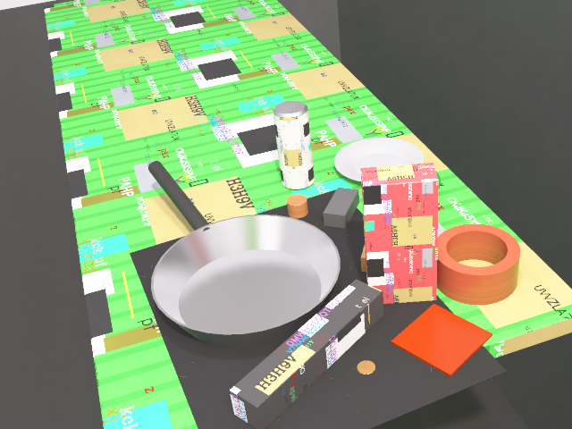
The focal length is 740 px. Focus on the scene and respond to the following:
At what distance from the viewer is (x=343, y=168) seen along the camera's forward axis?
46.72 inches

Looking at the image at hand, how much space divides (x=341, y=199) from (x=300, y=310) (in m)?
0.226

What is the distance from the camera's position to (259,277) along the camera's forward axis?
993mm

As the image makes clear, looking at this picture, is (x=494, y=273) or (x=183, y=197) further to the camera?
(x=183, y=197)

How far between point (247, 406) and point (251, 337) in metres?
0.101

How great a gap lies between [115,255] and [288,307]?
290 mm

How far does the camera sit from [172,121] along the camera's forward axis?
141.7 cm

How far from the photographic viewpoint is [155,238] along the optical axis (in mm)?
1103

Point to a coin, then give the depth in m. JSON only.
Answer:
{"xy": [365, 367], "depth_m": 0.841}

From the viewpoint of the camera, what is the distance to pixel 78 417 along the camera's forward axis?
77.77 inches

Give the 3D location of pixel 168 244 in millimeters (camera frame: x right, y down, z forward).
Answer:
(-170, 43, 1084)

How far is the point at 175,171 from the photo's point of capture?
1.260 metres

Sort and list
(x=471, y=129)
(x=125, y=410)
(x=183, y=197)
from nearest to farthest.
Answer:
1. (x=125, y=410)
2. (x=183, y=197)
3. (x=471, y=129)

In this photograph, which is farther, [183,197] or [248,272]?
[183,197]

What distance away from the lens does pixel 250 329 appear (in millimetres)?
911

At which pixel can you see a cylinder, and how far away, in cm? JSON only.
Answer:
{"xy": [297, 206], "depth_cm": 109.1}

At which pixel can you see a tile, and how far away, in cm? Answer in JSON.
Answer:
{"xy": [441, 340], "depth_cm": 86.1}

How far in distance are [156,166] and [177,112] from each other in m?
0.344

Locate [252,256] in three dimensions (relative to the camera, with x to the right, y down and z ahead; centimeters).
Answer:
(-4.6, 5.8, 103.3)

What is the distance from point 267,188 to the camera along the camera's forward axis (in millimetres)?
1186
